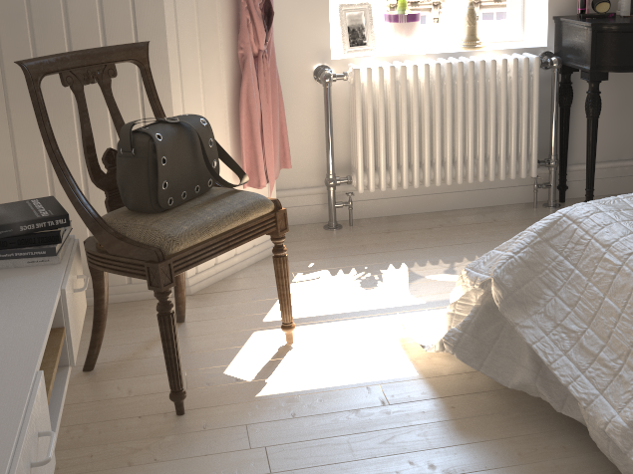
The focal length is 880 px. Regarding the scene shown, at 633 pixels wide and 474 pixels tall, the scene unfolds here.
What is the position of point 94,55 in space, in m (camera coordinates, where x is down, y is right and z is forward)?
(-0.52, -0.64, 2.52)

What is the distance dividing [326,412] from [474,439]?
388 mm

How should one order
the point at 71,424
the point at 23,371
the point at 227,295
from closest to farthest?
the point at 23,371 → the point at 71,424 → the point at 227,295

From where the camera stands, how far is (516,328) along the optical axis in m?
2.10

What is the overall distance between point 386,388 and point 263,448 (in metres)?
0.41

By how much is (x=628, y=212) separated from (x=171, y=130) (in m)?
1.19

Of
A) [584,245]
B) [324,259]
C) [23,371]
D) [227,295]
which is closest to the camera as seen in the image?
[23,371]

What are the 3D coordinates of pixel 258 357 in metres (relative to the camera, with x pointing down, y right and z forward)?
(0.35, -0.17, 2.60)

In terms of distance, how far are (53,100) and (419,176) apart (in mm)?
1516

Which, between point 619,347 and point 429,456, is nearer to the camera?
point 619,347

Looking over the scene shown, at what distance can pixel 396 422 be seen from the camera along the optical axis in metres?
2.23

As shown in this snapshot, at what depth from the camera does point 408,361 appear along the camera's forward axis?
99.6 inches

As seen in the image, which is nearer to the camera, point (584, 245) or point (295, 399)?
point (584, 245)

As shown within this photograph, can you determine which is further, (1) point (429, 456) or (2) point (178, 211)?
(2) point (178, 211)

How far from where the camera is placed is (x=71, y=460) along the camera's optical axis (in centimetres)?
215

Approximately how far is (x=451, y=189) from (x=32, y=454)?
265 cm

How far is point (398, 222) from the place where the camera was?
3.73 meters

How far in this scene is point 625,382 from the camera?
69.8 inches

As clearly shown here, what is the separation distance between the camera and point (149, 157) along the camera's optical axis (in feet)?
7.50

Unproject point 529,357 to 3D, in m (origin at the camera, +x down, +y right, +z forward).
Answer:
(0.29, 0.52, 2.15)

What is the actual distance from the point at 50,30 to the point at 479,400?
5.61 ft

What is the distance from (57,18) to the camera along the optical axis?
2.74 meters

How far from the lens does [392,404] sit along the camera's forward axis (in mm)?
2312
